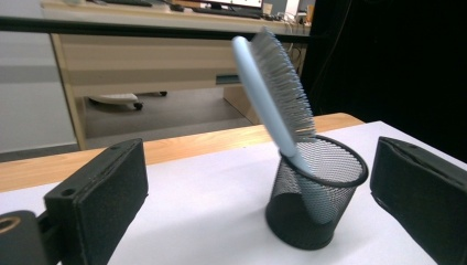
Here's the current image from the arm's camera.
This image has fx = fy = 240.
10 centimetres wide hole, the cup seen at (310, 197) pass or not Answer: yes
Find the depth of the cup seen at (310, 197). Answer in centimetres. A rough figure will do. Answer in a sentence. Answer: The distance between the lens and the cup seen at (310, 197) is 23 centimetres.
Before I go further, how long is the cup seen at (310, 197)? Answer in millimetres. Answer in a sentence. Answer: The true length of the cup seen at (310, 197), not its pixel size, is 126 millimetres.
